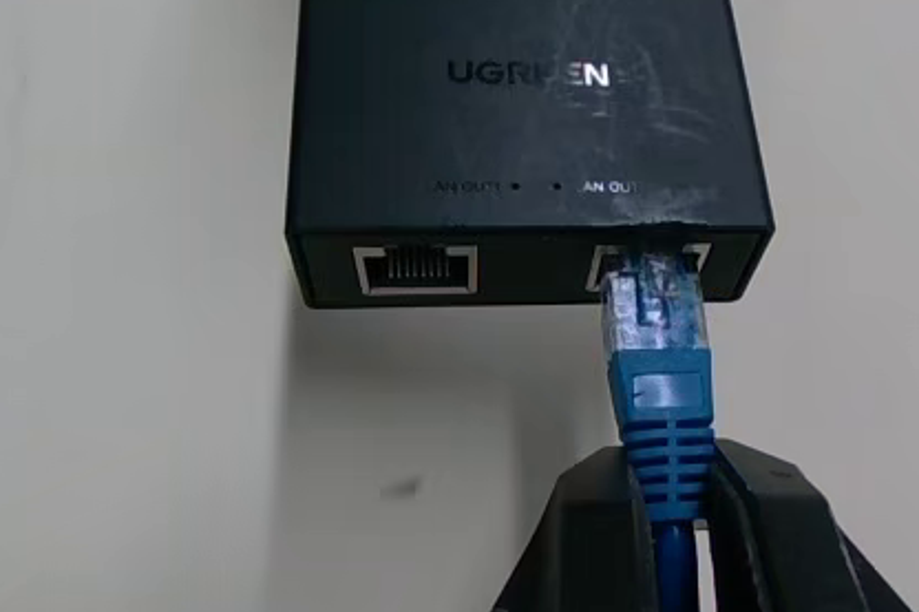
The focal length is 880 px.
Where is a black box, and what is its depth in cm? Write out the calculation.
Pixel: (529, 115)
Opposite edges: (292, 123), (754, 123)
Span in pixels = 754 − 292 = 462 px
Actual span ≈ 5.9 cm
Distance = focal length × actual span ÷ span in pixels = 880 × 5.9 ÷ 462 = 11.2 cm
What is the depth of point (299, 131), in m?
0.10
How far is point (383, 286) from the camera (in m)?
0.11
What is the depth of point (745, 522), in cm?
7.8
